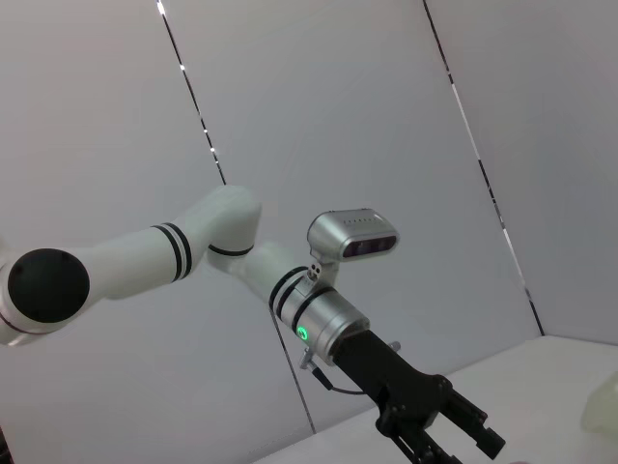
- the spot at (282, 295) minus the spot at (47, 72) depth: -0.27 m.
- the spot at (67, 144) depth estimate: 0.84 m.
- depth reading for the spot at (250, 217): 0.58 m.
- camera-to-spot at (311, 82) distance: 0.91 m.
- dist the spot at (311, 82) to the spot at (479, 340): 0.49 m.
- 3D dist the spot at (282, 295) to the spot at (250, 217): 0.08 m.
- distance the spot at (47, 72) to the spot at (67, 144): 0.11 m.
